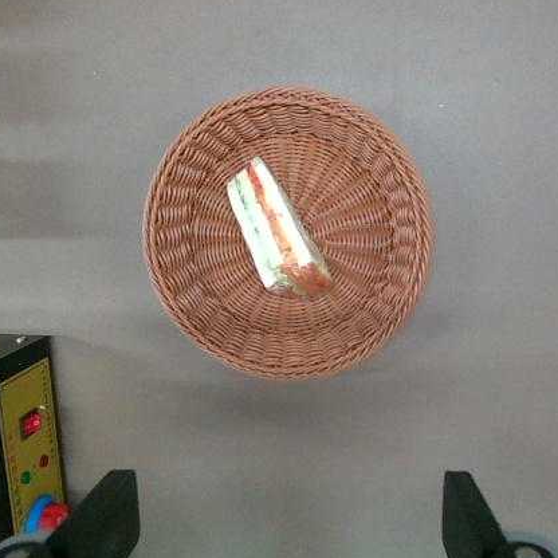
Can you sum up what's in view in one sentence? A wrapped sandwich wedge lies in a round woven basket on a grey surface, with part of a machine's control panel at the left edge.
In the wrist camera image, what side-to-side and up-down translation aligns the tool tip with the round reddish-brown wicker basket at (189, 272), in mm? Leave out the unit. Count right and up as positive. -144, +27
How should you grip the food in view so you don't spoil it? Gently, without squashing it.
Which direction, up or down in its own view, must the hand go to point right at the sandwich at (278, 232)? up
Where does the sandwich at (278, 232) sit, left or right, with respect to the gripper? left
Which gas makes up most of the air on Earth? Nitrogen.
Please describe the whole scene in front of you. I'm looking down at a plain grey surface with a round, reddish-brown woven basket on it, holding what looks like a wrapped sandwich. At the lower left is part of a black device with a yellow panel, a red switch and a red and blue knob or button. The dark tips of my gripper show at the bottom of the view.
